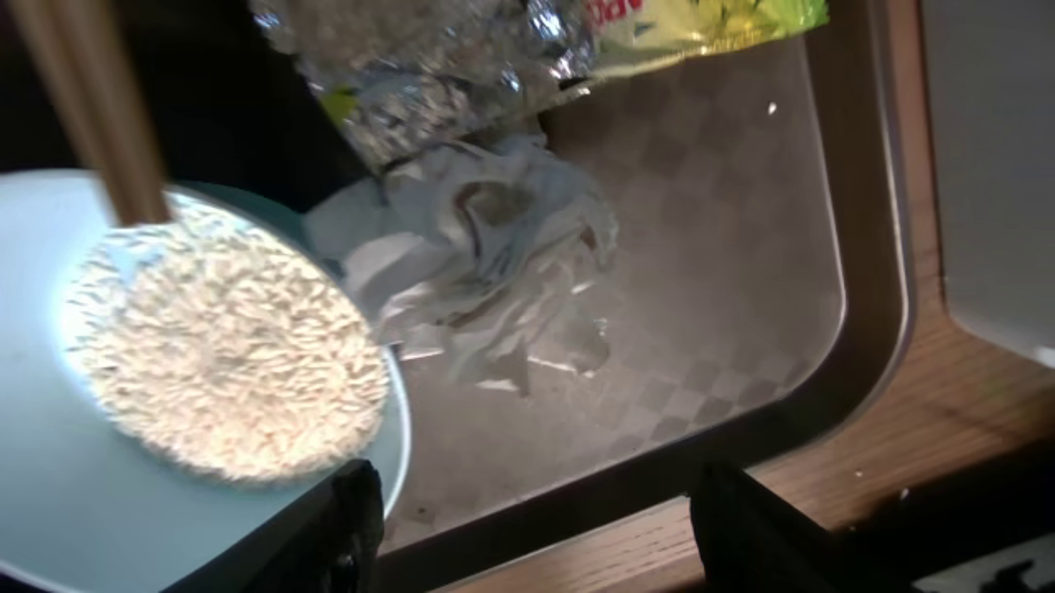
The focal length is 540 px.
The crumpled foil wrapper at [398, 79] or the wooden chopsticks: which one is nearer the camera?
the wooden chopsticks

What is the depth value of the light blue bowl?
15.1 centimetres

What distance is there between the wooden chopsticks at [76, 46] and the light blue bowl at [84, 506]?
13.5 centimetres

